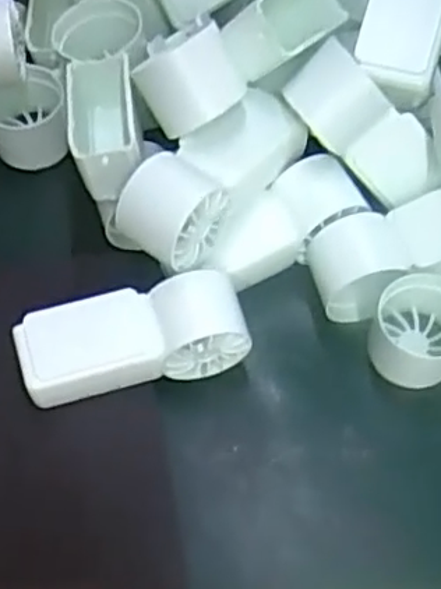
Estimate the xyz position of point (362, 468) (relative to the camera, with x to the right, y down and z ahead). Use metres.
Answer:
(0.059, 0.073, 0.327)

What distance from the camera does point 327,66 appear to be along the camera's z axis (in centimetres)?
34.4

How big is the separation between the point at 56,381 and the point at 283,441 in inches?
3.86

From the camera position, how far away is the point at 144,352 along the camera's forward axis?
1.054 ft

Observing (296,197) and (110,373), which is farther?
(296,197)

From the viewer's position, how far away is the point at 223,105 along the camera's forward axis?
326 mm

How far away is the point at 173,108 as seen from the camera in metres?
0.330

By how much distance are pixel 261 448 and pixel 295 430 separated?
1.6cm

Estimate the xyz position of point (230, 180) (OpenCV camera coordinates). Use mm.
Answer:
(4, -46, 339)

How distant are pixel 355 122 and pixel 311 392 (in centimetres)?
11.8

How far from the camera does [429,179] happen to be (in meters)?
0.353

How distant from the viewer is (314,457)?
330 millimetres

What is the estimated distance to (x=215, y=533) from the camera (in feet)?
1.030

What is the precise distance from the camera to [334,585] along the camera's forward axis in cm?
30.3

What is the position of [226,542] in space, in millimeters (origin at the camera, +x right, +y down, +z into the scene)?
(3, 100, 313)

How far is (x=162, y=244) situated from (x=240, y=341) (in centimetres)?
5.1

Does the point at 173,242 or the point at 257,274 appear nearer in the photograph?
the point at 173,242

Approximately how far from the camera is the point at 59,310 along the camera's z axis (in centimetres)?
33.1

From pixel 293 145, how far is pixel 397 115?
0.045 metres

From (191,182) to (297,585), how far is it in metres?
0.166
